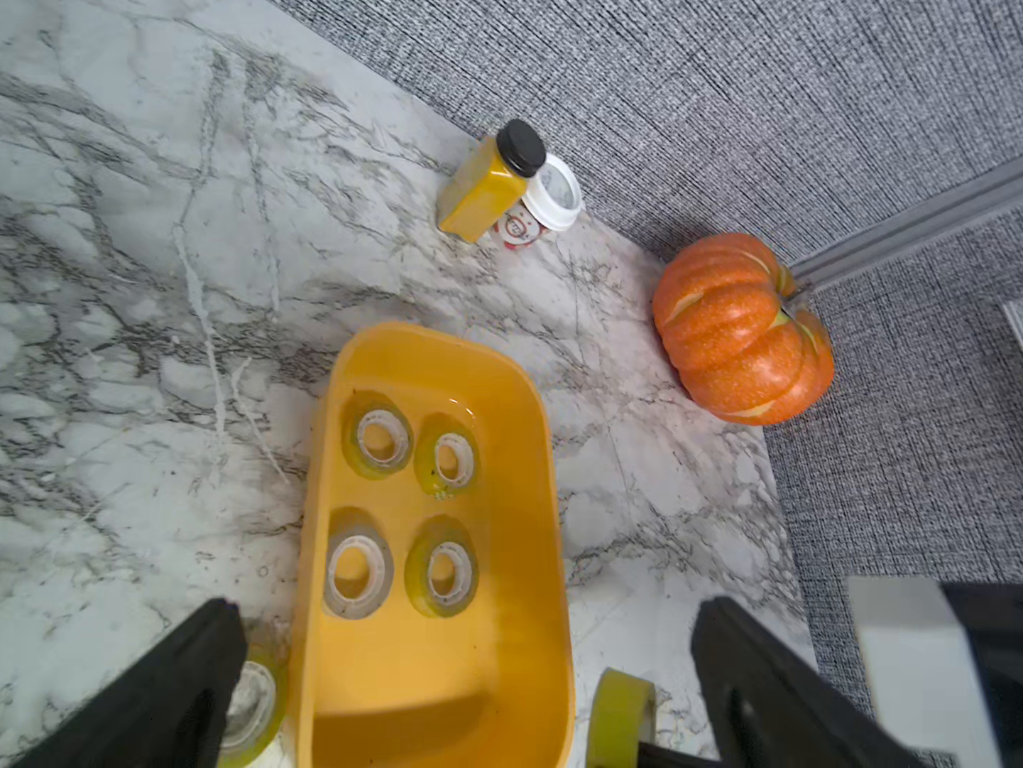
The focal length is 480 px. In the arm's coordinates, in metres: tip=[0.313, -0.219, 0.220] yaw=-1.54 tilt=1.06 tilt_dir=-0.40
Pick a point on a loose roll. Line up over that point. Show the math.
Loose roll: at (255, 698)
Spot straight below the gripper: (222, 607)
Offset right in the image ≈ 0.022 m
Offset up in the image ≈ -0.038 m
Image right, in the arm's axes = (cos(yaw), sin(yaw)) = (cos(-1.54), sin(-1.54)) = (0.031, -1.000)
Image up, in the arm's axes = (-sin(yaw), cos(yaw)) = (1.000, 0.031)
Move = offset right * image right + offset up * image up = 0.022 * (0.031, -1.000) + (-0.038) * (1.000, 0.031) = (-0.037, -0.023) m
New position = tip + move = (0.313, -0.219) + (-0.037, -0.023) = (0.276, -0.242) m
Distance to move = sqrt((-0.037)^2 + (-0.023)^2) = 0.044 m
Lined up before moving (within 0.02 m)? 0.044 >= 0.02, so no
